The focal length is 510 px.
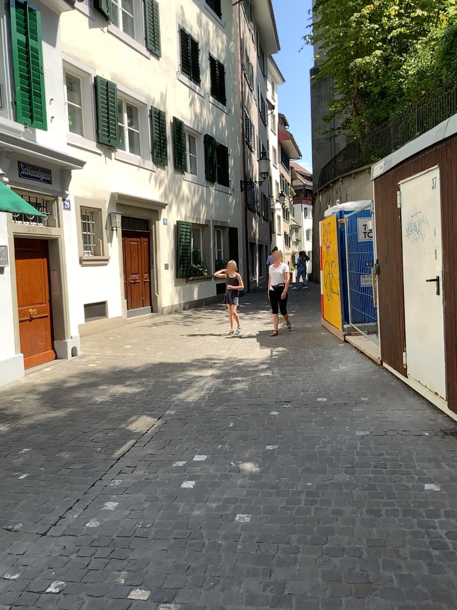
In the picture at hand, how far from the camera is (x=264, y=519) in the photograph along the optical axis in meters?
2.95

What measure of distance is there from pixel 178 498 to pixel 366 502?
1179 mm

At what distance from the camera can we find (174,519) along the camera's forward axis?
302cm

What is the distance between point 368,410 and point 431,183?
2102mm

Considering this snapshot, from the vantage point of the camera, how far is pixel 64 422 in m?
4.87

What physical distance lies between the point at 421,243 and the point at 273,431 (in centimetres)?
218

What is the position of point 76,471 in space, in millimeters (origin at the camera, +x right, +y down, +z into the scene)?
(-1139, 1252, 3768)

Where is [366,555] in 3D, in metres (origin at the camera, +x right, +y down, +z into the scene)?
(0.69, 1.26, 2.53)

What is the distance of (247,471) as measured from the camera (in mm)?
3609

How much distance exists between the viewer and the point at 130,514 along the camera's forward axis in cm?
311

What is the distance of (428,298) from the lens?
4.61m

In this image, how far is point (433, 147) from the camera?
14.2 ft

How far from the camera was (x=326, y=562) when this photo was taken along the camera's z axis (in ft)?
8.21

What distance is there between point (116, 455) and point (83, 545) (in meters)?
1.26

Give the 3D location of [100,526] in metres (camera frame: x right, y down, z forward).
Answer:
(-0.77, 1.32, 3.00)

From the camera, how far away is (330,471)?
351 centimetres
